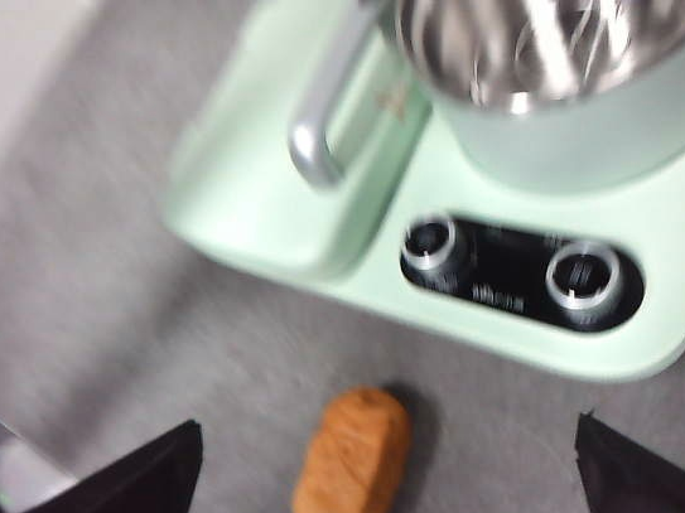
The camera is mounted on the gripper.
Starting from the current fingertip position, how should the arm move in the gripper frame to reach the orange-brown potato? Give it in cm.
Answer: Move 2.2 cm left, 13.3 cm down and 15.0 cm forward.
